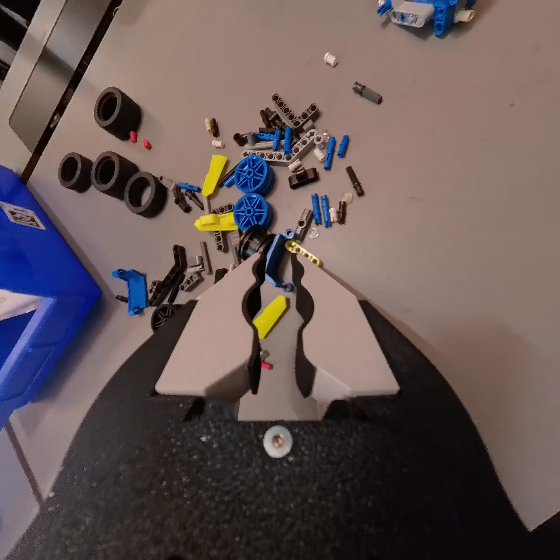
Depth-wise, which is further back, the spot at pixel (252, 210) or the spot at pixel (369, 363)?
the spot at pixel (252, 210)
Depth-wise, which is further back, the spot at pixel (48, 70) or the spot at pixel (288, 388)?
the spot at pixel (48, 70)
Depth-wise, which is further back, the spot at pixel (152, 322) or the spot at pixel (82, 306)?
the spot at pixel (82, 306)
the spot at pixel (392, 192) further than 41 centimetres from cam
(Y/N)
N
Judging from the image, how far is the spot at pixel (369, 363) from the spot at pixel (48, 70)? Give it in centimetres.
around 53.3 centimetres
